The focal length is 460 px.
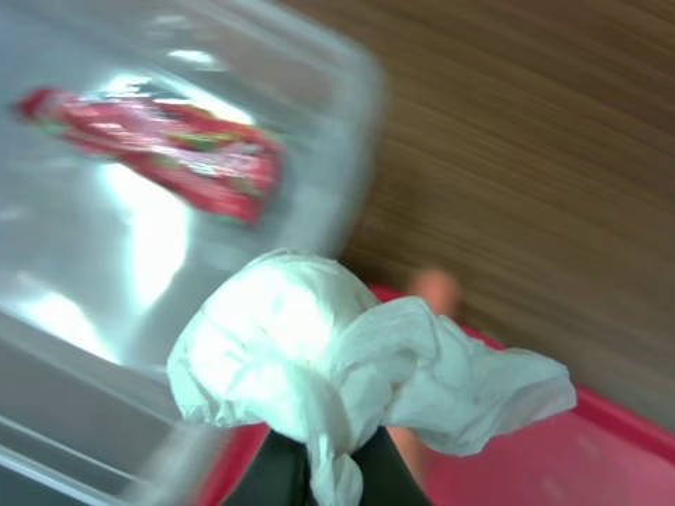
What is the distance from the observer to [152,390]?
0.847 feet

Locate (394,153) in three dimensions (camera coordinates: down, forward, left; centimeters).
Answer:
(-6.0, 27.7, -3.4)

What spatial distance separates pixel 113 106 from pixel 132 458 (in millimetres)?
204

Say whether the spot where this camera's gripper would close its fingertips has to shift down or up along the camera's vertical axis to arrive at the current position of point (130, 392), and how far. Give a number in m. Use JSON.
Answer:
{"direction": "down", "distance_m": 0.046}

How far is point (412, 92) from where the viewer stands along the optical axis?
0.28 m

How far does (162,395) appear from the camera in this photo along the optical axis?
0.26 metres

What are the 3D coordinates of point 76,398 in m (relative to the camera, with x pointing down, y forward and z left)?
(0.083, 0.256, 0.149)

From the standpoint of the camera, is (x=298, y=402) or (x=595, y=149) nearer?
(x=298, y=402)

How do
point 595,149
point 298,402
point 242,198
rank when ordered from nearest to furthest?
point 298,402 < point 242,198 < point 595,149

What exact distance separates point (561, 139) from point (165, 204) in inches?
9.58

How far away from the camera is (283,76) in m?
0.27

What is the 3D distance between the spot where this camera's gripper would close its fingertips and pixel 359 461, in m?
0.03

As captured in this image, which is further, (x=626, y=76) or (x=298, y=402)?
(x=626, y=76)

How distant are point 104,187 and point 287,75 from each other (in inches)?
4.98

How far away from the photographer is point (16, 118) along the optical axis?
26.6 cm

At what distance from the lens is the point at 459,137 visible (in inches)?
11.00

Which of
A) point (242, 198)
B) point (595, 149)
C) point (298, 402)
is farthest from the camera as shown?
point (595, 149)

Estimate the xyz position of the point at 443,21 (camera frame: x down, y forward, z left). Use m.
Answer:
(-0.144, 0.284, -0.066)

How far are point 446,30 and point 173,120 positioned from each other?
0.576ft

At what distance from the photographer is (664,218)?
0.28 m

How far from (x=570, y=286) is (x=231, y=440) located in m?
0.22

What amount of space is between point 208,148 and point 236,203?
0.04 m

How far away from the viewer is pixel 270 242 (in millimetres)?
266

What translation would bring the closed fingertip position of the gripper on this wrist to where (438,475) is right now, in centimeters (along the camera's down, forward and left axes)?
(9.4, 16.5, -5.9)

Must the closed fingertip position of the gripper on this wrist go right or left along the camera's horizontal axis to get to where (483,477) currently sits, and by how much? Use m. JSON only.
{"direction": "right", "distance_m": 0.086}

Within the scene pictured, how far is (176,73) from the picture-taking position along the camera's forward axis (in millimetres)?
269
